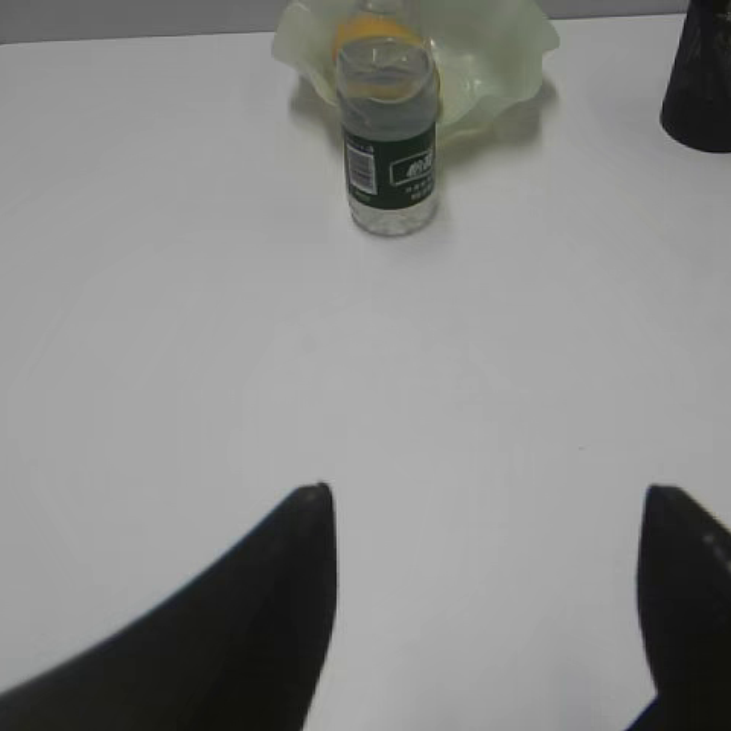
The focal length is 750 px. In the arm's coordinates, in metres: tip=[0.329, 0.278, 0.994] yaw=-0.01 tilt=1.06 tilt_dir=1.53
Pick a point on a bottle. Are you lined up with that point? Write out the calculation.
Bottle: at (386, 67)
Going straight down, the gripper lands: below the picture
Gap right in the picture ≈ -0.047 m
Gap up in the picture ≈ 0.339 m
Picture right, in the arm's axes = (cos(yaw), sin(yaw)) = (cos(-0.01), sin(-0.01)) = (1.000, -0.010)
Picture up, in the arm's axes = (-sin(yaw), cos(yaw)) = (0.010, 1.000)
Move = gap right · picture right + gap up · picture up = -0.047 · (1.000, -0.010) + 0.339 · (0.010, 1.000) = (-0.044, 0.339) m
Goal = tip + move = (0.329, 0.278) + (-0.044, 0.339) = (0.285, 0.617) m
Distance to move = √((-0.044)² + 0.339²) = 0.342 m
Lined up (within 0.02 m)? 0.342 ≥ 0.02, so no
